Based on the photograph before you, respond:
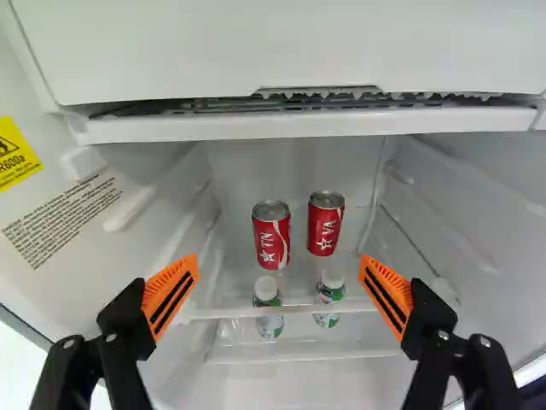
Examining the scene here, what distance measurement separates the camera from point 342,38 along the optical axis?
0.116 m

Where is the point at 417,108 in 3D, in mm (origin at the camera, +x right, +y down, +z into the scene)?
(98, -76, 146)

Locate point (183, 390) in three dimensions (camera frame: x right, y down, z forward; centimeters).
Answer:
(-14.5, 26.4, 29.8)

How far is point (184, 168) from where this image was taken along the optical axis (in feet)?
1.047

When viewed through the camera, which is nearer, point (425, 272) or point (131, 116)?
point (131, 116)

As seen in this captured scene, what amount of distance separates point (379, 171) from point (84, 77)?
19.25 inches

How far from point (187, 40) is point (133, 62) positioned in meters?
0.034

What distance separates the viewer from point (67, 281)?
142 mm

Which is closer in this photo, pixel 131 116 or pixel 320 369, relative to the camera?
pixel 131 116

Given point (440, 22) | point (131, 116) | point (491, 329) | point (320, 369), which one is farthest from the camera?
point (320, 369)

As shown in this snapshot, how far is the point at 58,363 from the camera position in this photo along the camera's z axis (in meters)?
0.085

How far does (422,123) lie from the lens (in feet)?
0.487

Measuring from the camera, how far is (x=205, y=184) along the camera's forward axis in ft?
1.329

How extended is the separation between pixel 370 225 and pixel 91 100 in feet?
1.772

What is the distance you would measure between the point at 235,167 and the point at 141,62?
13.22 inches

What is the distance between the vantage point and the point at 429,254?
33.6 centimetres

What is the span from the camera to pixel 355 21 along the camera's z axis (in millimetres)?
110

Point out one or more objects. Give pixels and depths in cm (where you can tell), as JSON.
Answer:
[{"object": "white ledge", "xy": [307, 125], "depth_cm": 14.7}, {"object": "clear shelf", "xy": [294, 311]}]
